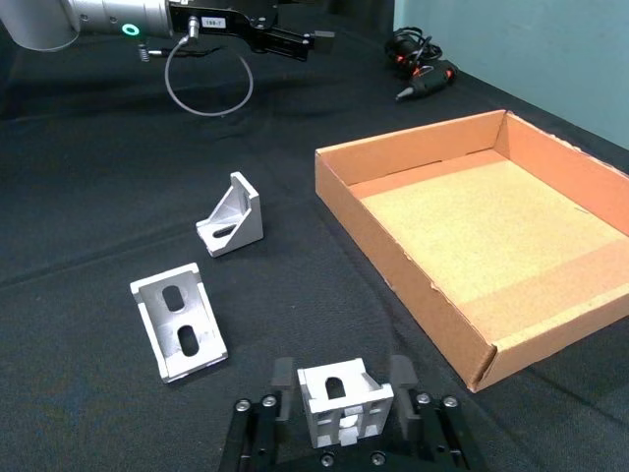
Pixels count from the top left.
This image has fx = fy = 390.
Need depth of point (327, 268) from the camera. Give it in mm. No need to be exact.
Approximately 267 millimeters
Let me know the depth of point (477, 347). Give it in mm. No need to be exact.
Approximately 189 millimeters
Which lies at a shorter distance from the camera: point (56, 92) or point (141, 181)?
Point (141, 181)
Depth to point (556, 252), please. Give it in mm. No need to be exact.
Approximately 285 millimeters
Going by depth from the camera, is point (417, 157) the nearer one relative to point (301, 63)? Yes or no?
Yes
